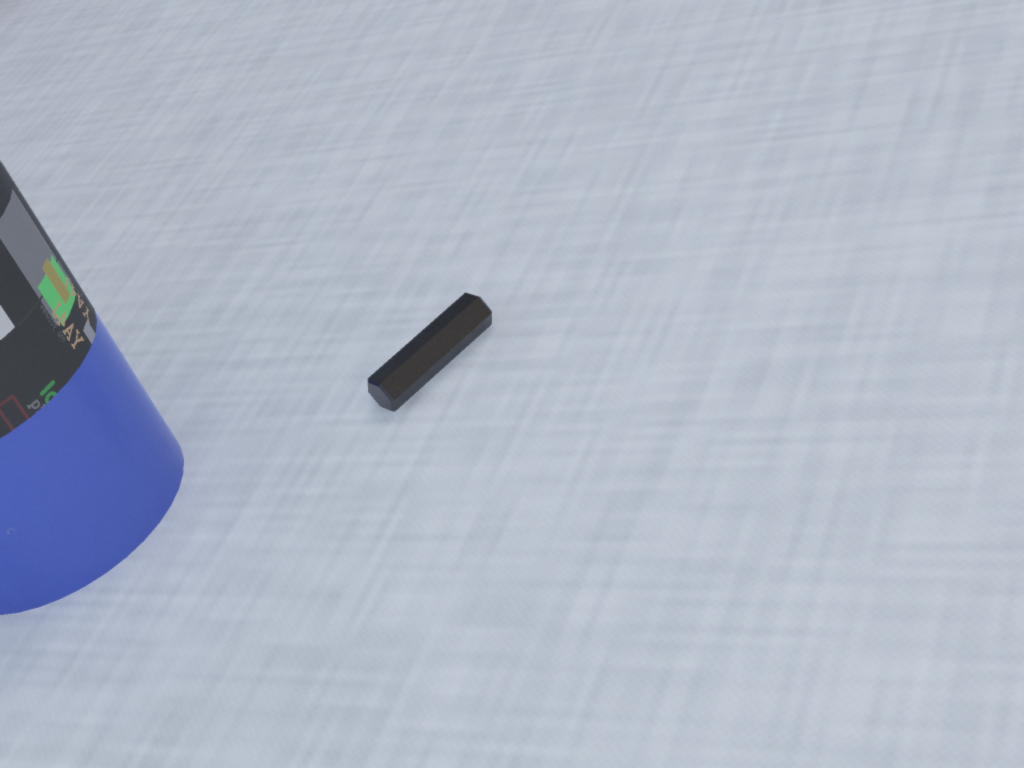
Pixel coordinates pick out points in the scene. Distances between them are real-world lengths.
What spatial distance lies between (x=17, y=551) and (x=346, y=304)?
10.0 centimetres

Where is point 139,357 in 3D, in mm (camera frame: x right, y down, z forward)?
(-92, -7, 420)

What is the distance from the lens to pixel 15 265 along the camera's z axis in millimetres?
328

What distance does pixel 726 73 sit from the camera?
424mm

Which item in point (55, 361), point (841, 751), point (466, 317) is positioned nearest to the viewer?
point (841, 751)

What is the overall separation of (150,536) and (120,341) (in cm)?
8.5

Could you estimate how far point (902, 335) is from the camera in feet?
1.057

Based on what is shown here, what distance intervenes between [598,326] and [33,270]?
0.116 meters

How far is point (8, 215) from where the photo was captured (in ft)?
1.078

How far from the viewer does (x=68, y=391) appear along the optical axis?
1.114 feet

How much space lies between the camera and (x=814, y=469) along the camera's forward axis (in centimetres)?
30.3

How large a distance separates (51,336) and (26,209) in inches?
1.03

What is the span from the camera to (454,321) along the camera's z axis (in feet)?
1.204

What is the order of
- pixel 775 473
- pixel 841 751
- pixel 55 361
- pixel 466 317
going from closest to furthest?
pixel 841 751, pixel 775 473, pixel 55 361, pixel 466 317

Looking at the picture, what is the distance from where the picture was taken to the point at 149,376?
41.1 centimetres

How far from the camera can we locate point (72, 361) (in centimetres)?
34.1

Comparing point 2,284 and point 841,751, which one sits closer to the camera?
point 841,751

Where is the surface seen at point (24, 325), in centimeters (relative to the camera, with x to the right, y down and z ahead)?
(-9.5, -1.1, 33.0)

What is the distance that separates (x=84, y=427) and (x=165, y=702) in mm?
61

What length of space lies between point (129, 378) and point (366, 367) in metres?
0.052

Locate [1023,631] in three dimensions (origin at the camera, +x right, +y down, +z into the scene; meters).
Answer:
(0.078, 0.038, 0.259)

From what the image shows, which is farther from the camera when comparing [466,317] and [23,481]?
[466,317]

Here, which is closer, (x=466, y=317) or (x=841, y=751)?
(x=841, y=751)
